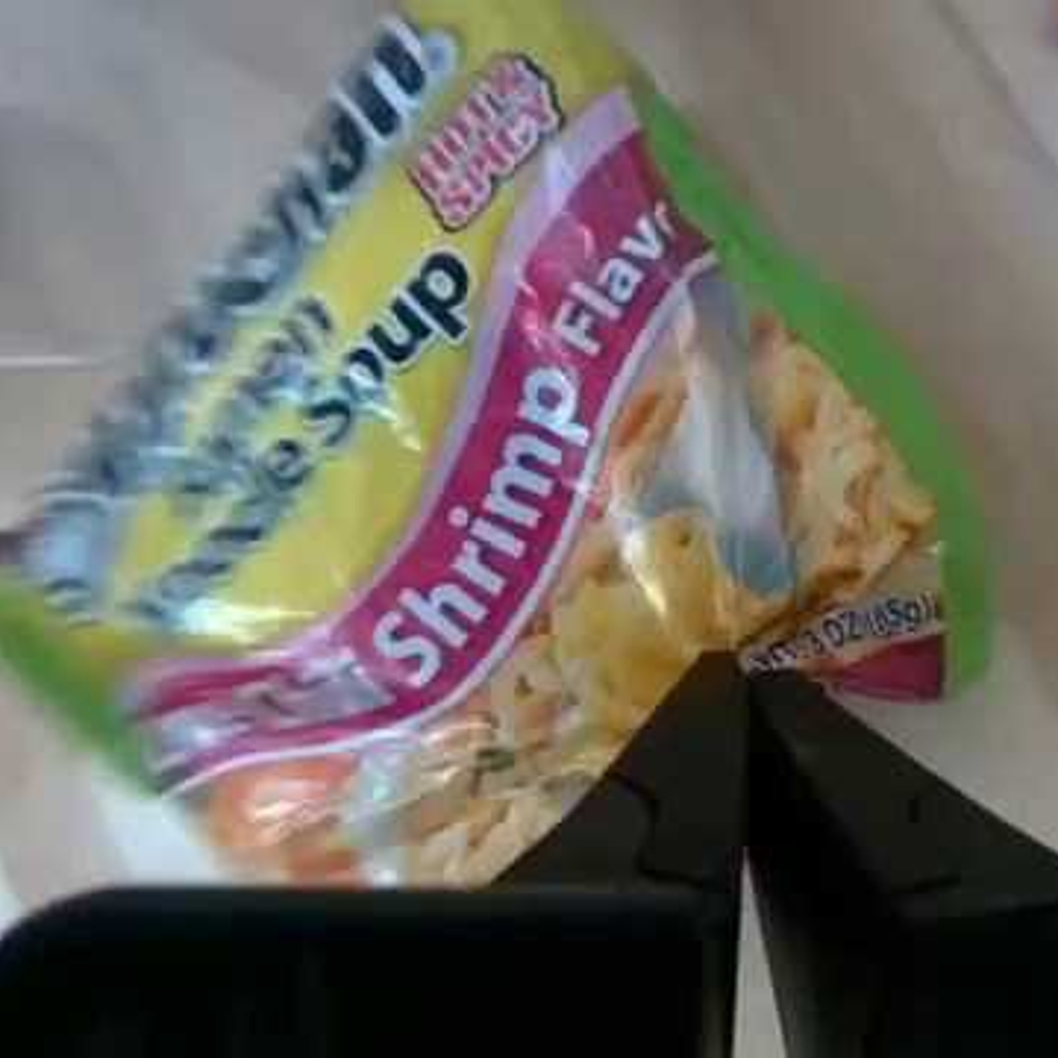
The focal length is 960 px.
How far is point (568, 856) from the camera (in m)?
0.06
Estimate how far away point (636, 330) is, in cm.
11.2
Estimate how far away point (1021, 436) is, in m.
0.13
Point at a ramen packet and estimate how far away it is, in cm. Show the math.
Position in the image: (515, 451)
Opposite edges: (242, 868), (769, 239)
Apparent span = √((769 - 242)² + (868 - 239)²) = 821 px
Real span ≈ 10.4 cm
Depth = focal length × real span / apparent span = 960 × 10.4 / 821 = 12.2 cm
